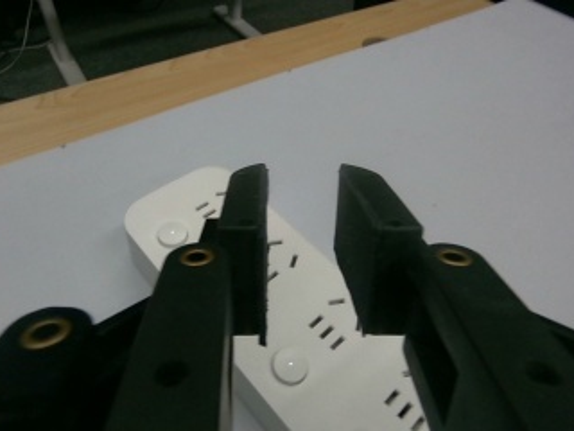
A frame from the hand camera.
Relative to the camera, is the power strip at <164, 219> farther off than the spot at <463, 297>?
Yes
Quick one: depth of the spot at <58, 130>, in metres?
The depth is 0.304 m.
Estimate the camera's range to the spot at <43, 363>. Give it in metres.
0.054 m from the camera.
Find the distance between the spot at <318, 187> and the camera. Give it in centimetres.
It's about 26.9 cm away.
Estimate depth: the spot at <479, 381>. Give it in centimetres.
About 5.4 cm.
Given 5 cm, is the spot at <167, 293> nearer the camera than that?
No
